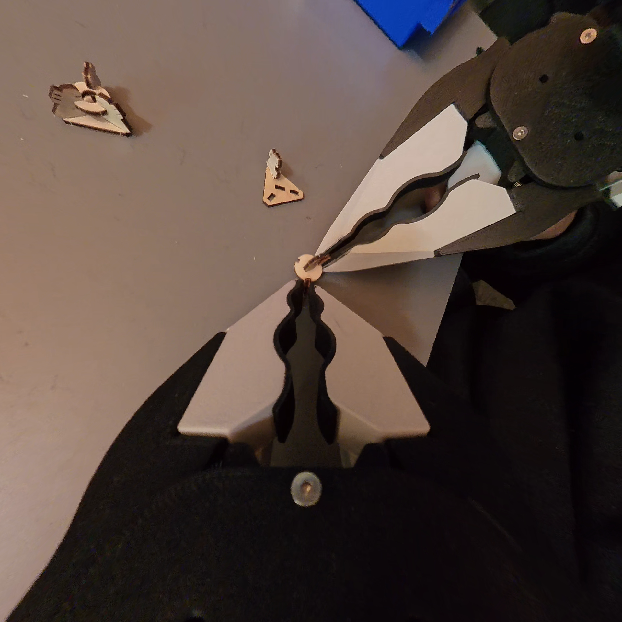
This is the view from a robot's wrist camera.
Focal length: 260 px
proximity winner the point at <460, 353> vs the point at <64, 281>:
the point at <64, 281>
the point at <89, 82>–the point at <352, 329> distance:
17.7 cm
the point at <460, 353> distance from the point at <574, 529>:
10.5 cm
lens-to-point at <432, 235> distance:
13.7 cm
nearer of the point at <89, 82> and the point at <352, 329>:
the point at <352, 329>
